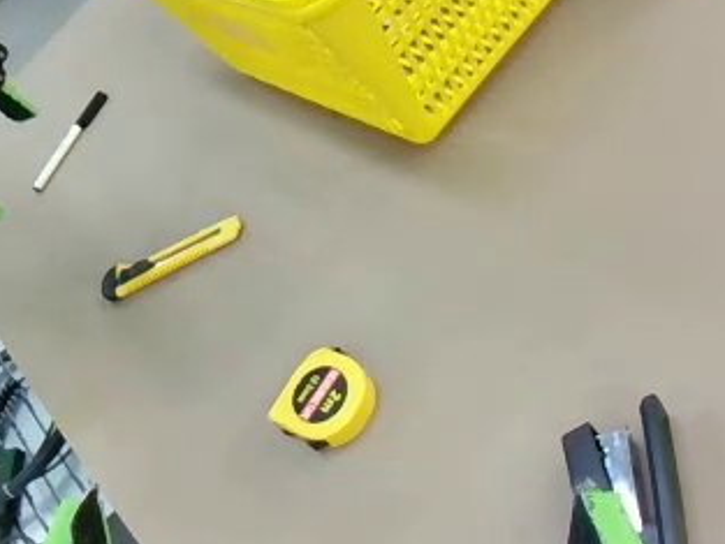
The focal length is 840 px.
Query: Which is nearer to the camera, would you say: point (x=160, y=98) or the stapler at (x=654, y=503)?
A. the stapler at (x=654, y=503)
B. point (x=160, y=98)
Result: A. the stapler at (x=654, y=503)
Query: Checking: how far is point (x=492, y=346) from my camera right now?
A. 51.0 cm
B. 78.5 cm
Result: A. 51.0 cm
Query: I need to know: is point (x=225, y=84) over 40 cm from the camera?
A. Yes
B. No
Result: A. Yes
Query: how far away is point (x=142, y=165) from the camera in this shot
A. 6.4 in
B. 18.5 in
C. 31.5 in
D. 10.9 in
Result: C. 31.5 in
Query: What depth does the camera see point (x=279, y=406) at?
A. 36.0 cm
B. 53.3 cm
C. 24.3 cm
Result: B. 53.3 cm
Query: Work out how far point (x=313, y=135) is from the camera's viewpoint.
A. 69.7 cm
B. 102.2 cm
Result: A. 69.7 cm
